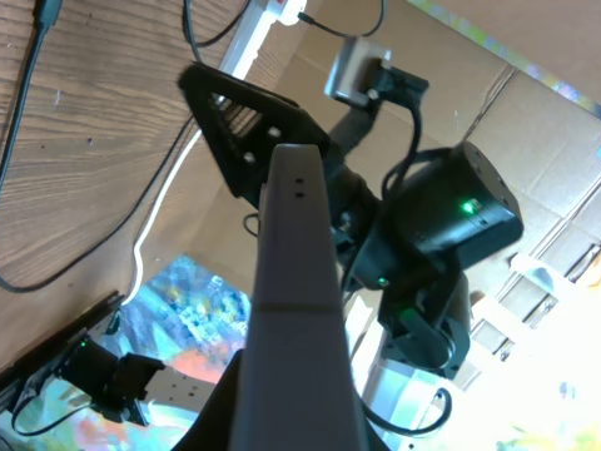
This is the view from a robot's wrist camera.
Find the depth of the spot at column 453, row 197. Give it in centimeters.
about 26.6cm
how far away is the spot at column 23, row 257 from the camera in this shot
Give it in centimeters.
about 36.2cm
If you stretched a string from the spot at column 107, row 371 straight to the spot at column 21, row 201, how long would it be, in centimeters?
about 31.4cm
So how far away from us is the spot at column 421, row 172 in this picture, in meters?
about 0.288m
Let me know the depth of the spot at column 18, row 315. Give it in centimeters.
about 41.3cm
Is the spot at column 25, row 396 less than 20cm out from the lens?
no
